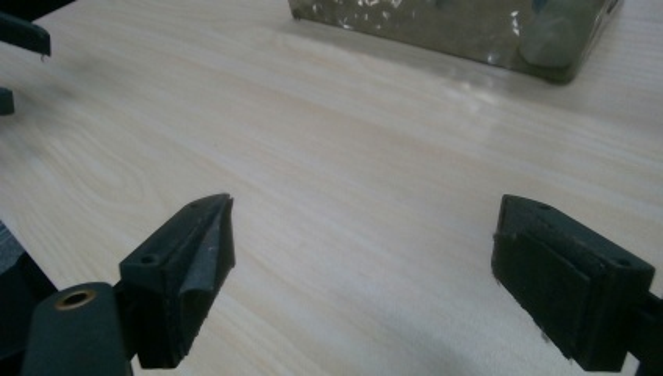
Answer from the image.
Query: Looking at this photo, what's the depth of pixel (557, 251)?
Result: 7.3 cm.
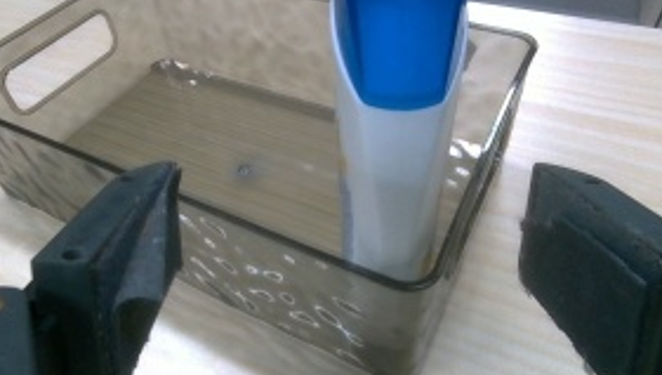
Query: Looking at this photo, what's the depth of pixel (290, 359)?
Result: 22.2 cm.
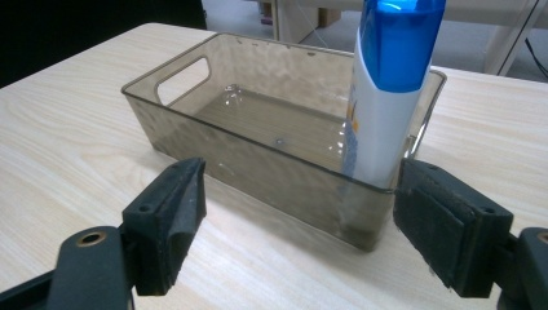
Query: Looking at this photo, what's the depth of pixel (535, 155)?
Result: 26.9 cm.
